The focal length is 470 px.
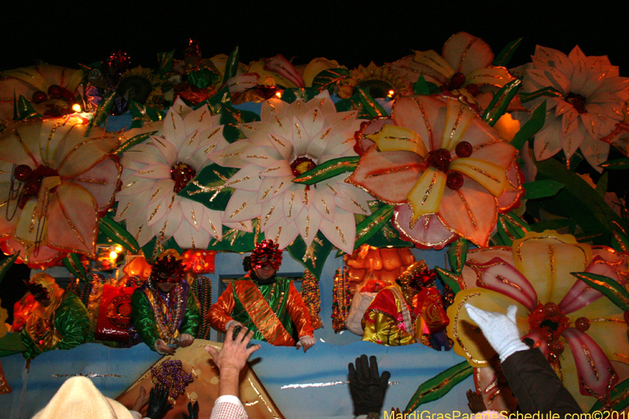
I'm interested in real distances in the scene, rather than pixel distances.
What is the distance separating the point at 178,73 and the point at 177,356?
1703mm

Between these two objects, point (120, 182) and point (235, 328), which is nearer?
point (235, 328)

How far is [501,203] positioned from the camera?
231 cm

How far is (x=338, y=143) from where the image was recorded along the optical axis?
244 cm

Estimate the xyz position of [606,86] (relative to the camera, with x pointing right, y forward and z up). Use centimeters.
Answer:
(171, 276, 72)

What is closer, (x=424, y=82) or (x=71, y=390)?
(x=71, y=390)

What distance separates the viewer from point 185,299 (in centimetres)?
262

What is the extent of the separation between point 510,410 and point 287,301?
4.08ft

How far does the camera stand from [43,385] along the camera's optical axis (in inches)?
90.6

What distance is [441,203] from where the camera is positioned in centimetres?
226

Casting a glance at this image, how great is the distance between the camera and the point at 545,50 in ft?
9.37

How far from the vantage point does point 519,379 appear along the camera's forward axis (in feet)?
4.24

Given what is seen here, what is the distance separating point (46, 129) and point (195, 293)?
116 cm

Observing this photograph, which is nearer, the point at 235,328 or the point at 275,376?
the point at 235,328

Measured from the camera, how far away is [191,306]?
8.57 ft

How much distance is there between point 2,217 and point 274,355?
4.83 ft

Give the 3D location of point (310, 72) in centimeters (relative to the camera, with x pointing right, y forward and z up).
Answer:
(-2, 293, 85)

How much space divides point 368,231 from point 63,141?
5.29ft

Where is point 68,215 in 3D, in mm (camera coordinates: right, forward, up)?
(-1201, 2315, -30)

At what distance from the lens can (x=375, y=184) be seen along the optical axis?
2235 millimetres

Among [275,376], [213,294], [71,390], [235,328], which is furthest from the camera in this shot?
[213,294]

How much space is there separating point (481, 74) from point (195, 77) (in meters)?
1.66

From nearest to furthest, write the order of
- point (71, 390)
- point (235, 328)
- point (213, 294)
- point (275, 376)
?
point (71, 390) < point (235, 328) < point (275, 376) < point (213, 294)
